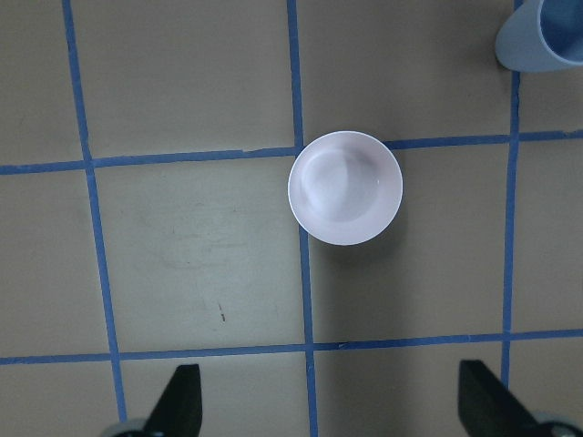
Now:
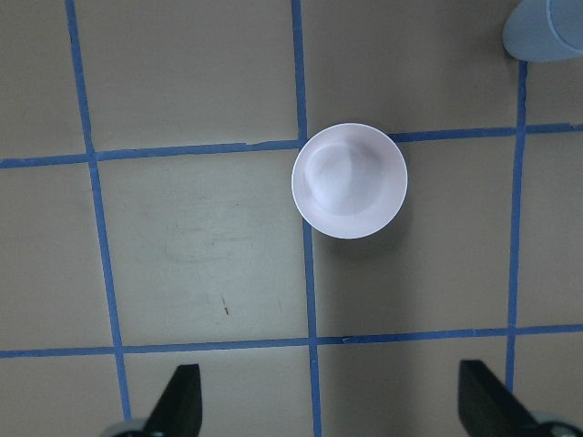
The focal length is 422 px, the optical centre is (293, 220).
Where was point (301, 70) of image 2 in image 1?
[298, 78]
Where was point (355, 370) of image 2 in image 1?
[351, 375]
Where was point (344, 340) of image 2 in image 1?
[340, 346]
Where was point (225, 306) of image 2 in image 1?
[222, 312]
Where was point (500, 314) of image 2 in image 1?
[495, 320]
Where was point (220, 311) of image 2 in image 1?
[217, 318]
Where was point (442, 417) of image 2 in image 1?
[438, 422]
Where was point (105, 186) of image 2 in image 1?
[102, 193]
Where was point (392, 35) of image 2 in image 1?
[387, 44]
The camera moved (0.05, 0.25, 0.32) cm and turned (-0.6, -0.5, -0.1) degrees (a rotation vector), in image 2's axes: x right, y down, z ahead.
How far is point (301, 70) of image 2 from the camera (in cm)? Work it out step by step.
In image 1: (298, 78)
Lens distortion: small
With the camera's turn undone = (298, 78) rotated by (0.6, 0.5, 0.1) degrees = (302, 73)
Shift in y = 73 − 70 = 3 px, too small to triangulate
Estimated depth ≈ 45.5 cm
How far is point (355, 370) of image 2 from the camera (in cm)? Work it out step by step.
In image 1: (351, 375)
Lens distortion: small
With the camera's turn undone = (351, 375) rotated by (0.6, 0.5, 0.1) degrees = (354, 370)
Shift in x = 354 − 355 = -1 px, too small to triangulate
Estimated depth ≈ 52.1 cm
